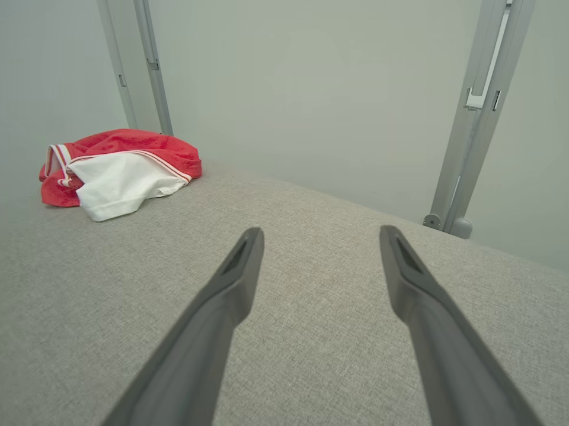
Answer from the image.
What's the distance between the spot at (568,351) and the garment @ (116,163)?
A: 96 cm B: 50 cm
-> B
Please report the distance between the lens and the spot at (10,287).
A: 14 cm B: 28 cm C: 7 cm
-> B
The garment @ (116,163) is how far from the camera?
A: 14 cm B: 39 cm C: 24 cm D: 66 cm
-> B
How much farther away does the spot at (181,215) sit than the spot at (69,287)?
A: 17 cm B: 10 cm
-> B
From the camera, how far is the spot at (211,241)?
A: 32 cm B: 49 cm
-> A
